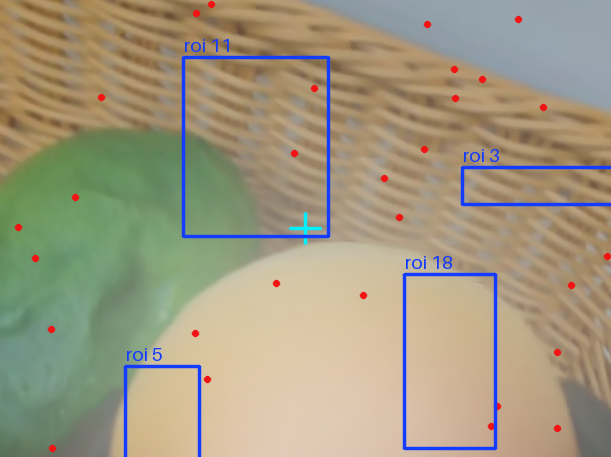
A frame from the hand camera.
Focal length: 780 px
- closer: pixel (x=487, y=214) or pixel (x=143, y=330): pixel (x=143, y=330)
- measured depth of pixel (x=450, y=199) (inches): 8.1
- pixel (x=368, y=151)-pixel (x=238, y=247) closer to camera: pixel (x=238, y=247)
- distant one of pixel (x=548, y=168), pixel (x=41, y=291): pixel (x=548, y=168)
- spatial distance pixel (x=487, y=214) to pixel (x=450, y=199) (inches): 0.4
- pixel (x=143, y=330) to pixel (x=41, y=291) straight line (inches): 0.8
